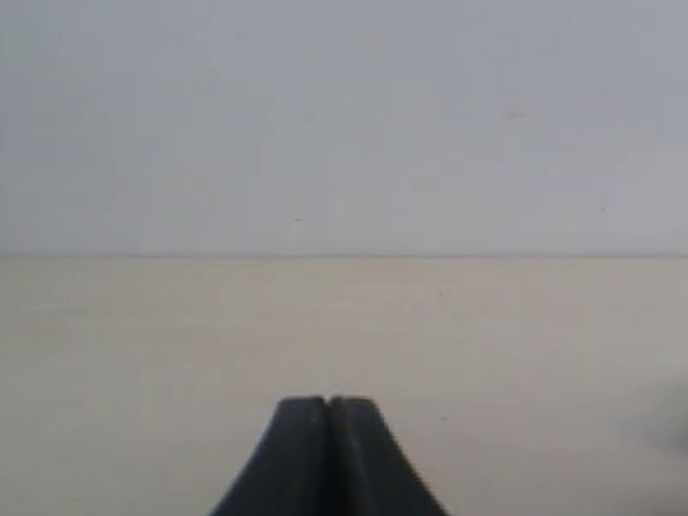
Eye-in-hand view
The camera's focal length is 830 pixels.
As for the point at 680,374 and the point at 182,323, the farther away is the point at 182,323.
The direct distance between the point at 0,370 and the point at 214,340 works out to 141 mm.
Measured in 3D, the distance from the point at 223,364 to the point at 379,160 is 215 mm.
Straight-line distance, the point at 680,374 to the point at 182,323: 335 mm.
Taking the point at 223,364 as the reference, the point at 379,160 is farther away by 112 mm.
